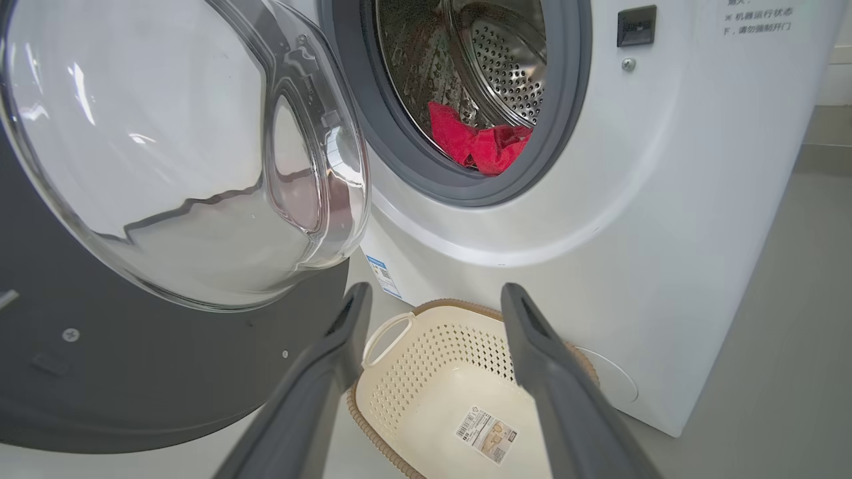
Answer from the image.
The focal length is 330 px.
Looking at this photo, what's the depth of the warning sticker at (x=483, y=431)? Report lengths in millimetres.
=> 462 millimetres
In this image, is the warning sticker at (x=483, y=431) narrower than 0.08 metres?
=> yes
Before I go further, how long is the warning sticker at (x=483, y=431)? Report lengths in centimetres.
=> 7.4 centimetres
